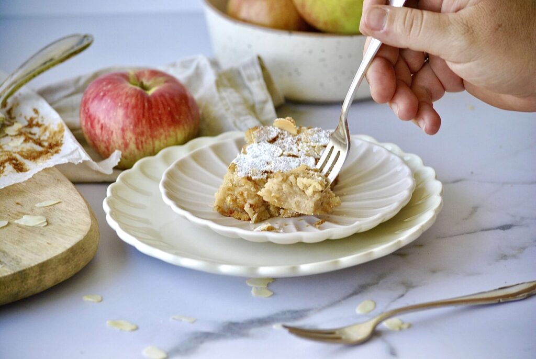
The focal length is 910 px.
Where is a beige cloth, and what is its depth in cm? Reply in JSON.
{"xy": [205, 85], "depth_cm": 65.3}
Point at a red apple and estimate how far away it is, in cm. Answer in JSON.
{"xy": [137, 114], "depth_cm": 57.1}
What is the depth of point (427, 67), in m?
0.560
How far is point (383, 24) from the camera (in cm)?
47.1
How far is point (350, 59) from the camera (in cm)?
64.3
